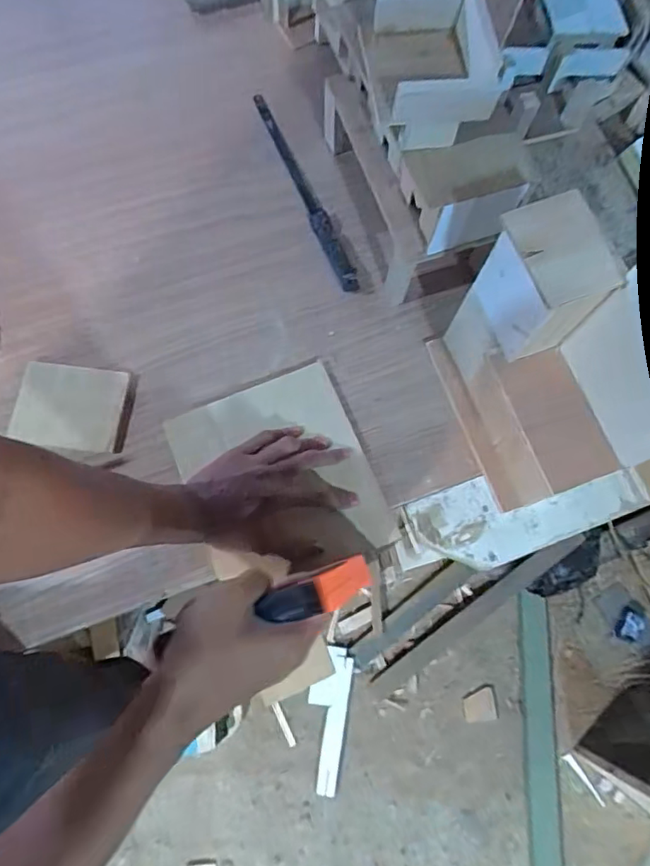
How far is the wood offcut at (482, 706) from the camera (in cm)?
118.8
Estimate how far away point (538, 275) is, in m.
0.42
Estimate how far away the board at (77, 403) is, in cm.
58.2
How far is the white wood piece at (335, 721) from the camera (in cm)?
119.6
